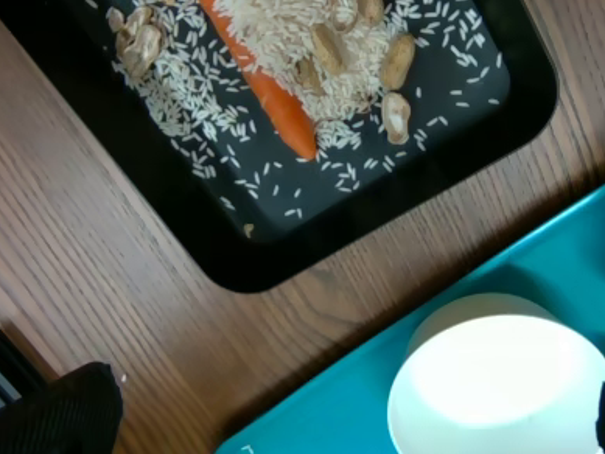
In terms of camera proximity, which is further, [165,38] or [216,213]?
[216,213]

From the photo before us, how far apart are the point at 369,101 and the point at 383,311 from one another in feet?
0.408

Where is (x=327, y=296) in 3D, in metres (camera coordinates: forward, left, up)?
(0.300, -0.015, -0.041)

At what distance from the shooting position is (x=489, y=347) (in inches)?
11.40

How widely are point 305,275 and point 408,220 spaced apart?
69mm

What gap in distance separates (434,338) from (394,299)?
5.3 centimetres

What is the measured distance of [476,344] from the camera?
0.950ft

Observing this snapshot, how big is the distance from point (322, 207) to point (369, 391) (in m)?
0.126

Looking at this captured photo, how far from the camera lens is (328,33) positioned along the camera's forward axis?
0.739ft

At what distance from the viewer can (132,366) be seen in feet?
1.105

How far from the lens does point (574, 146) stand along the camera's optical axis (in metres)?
0.247

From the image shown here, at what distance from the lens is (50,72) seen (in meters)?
0.229

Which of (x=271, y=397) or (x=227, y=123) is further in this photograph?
(x=271, y=397)

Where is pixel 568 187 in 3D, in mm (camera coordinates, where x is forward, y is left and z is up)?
(255, -142, 21)

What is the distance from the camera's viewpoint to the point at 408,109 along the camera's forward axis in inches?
9.74

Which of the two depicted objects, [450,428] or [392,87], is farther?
[450,428]

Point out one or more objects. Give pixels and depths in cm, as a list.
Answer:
- black tray (486, 117): 24.6 cm
- white bowl (500, 408): 30.0 cm
- carrot (251, 72): 23.2 cm

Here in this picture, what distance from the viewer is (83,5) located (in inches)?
9.95
